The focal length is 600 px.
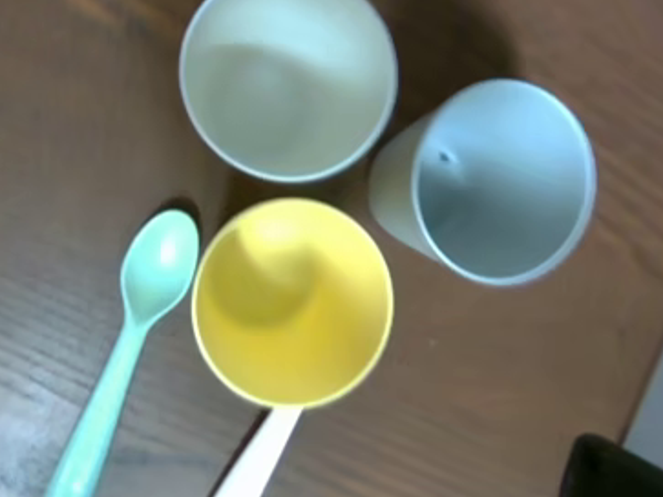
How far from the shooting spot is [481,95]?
0.239 metres

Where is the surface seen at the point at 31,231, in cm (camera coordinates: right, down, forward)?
(-14.1, -0.8, 26.5)

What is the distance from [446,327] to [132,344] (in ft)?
0.542

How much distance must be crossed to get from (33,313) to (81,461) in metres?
0.075

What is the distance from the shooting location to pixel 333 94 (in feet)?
0.861

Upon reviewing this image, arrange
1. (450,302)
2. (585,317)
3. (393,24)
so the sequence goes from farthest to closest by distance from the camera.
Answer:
1. (585,317)
2. (450,302)
3. (393,24)

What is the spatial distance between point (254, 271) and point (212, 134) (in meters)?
0.095

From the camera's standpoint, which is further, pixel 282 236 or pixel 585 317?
pixel 585 317

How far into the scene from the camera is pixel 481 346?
0.335 m

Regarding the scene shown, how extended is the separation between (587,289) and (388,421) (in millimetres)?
135

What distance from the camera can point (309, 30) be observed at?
24.4 centimetres

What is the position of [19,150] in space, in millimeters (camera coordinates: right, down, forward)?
(-145, -45, 260)

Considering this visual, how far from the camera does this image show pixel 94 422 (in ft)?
0.901

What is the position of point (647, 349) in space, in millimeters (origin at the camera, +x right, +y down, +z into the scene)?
(182, 59, 365)

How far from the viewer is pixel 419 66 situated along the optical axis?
1.024ft

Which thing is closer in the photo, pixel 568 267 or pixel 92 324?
pixel 92 324

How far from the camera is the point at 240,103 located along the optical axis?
11.14 inches

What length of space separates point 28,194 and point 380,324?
172mm

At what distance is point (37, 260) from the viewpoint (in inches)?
10.48

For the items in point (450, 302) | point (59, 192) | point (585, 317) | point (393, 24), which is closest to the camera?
point (59, 192)

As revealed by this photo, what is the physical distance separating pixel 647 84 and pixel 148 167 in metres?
0.277

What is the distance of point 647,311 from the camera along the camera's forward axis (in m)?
0.363

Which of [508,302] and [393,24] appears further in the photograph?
[508,302]
